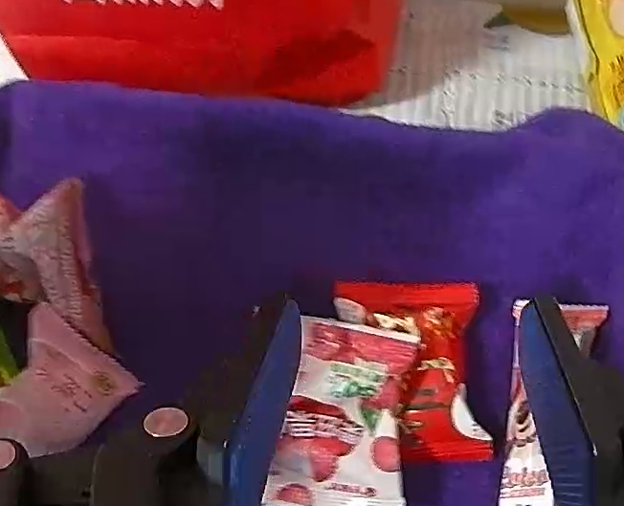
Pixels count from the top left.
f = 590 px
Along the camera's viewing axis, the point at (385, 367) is 8 inches out.
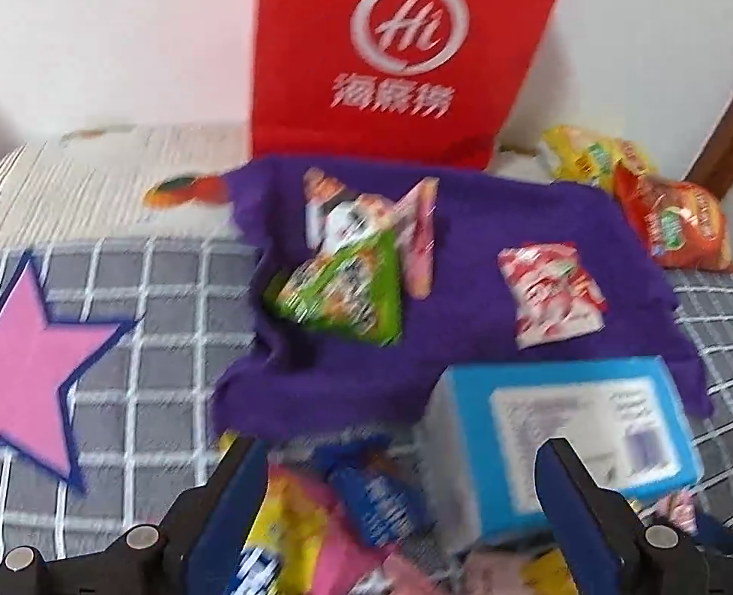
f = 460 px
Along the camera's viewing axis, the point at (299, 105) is 14 inches out.
